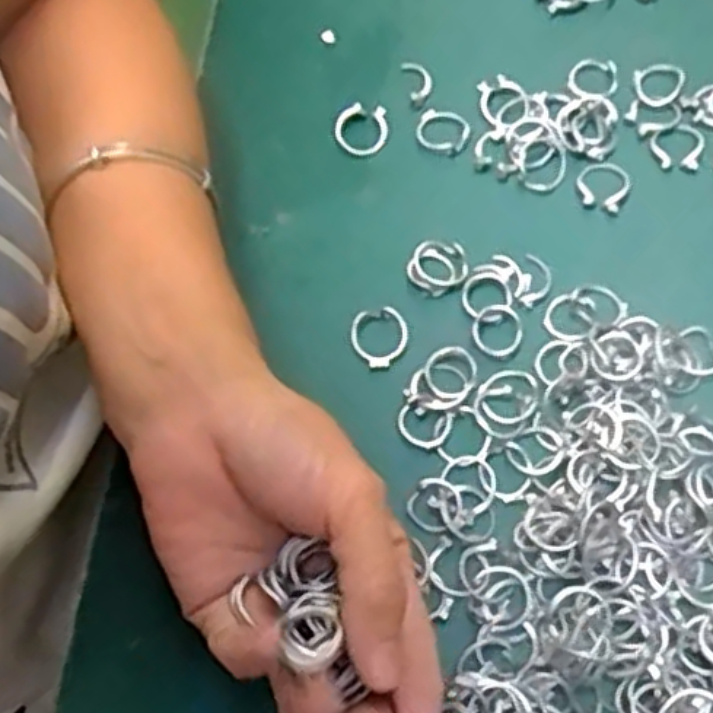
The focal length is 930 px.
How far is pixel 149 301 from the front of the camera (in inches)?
12.01

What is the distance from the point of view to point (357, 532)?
26.1cm

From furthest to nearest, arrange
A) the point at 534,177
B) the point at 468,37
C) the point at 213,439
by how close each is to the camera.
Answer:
the point at 468,37, the point at 534,177, the point at 213,439

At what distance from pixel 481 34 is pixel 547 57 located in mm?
33

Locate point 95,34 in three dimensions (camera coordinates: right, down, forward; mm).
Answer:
(-95, -118, 355)

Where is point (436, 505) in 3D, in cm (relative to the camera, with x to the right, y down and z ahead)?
(2.9, 5.3, 33.0)

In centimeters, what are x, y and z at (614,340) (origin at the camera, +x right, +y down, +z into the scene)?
(9.9, -0.6, 35.2)

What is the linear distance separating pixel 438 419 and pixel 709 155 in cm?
17.0

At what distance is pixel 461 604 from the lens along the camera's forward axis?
1.036ft

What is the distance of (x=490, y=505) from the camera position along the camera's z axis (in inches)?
13.10

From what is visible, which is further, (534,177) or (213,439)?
(534,177)

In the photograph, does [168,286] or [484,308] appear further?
[484,308]

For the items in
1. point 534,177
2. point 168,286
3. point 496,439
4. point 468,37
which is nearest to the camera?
point 168,286

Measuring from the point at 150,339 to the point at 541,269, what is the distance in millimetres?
161

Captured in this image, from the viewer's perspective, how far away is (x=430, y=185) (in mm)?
396

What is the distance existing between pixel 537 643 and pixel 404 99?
239 millimetres

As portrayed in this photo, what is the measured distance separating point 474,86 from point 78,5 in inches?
6.50

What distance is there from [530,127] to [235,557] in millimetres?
228

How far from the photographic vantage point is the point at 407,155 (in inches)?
15.88

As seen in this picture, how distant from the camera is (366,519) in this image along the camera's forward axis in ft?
0.859

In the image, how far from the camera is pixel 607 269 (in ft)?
1.224

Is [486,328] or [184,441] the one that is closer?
[184,441]

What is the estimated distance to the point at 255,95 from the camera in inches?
16.75
